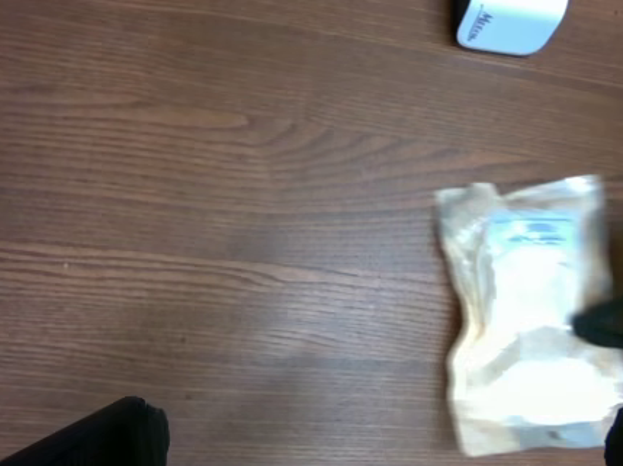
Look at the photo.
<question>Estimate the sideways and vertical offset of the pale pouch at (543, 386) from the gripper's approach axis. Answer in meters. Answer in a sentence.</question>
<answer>The alignment correction needed for the pale pouch at (543, 386) in the end effector's frame is 0.134 meters to the right and 0.194 meters down.</answer>
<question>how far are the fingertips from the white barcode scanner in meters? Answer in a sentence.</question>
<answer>Right now, the white barcode scanner is 0.417 meters from the gripper tips.</answer>
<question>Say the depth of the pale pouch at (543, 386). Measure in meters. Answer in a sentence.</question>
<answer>The camera is separated from the pale pouch by 0.390 meters.</answer>
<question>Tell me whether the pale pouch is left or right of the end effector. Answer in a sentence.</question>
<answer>Horizontally, the pale pouch is offset from the gripper to the right.</answer>
